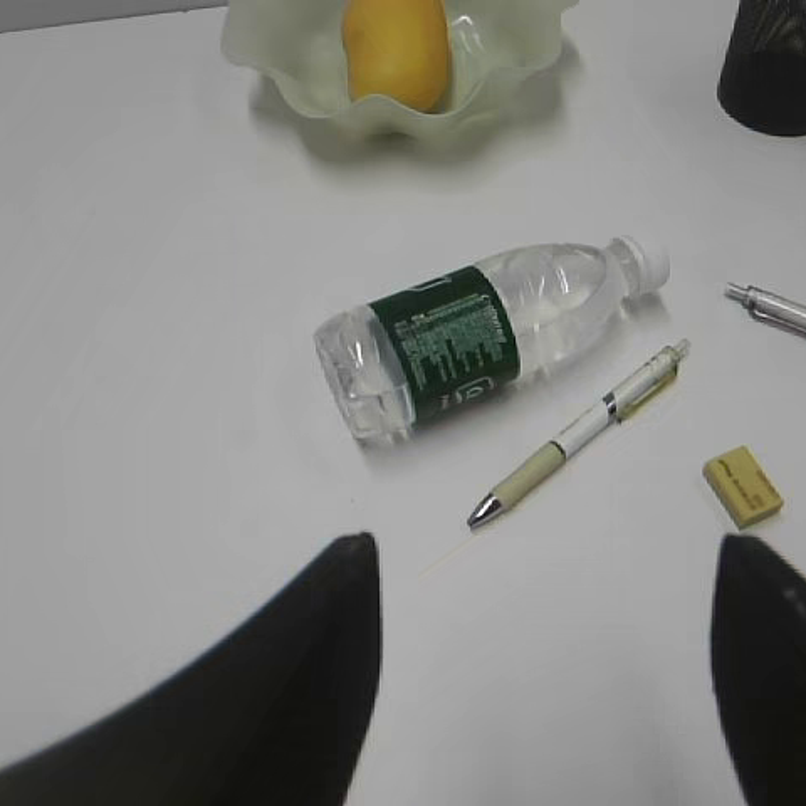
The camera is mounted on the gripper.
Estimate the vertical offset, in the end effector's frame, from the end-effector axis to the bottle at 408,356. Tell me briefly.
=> The gripper should go 4.6 cm down.
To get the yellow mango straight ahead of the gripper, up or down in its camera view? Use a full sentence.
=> For pointing at the yellow mango, the required shift in the wrist image is up.
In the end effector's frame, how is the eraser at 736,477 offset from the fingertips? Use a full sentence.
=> Shift 9.1 cm to the right, 10.4 cm down and 23.4 cm forward.
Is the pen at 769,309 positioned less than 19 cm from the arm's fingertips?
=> Nope
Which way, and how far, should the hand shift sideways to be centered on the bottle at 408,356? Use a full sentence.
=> The side-to-side move that centers the gripper on the bottle is 5.5 cm to the left.
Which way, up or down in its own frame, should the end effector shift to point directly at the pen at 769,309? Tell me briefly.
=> It's down.
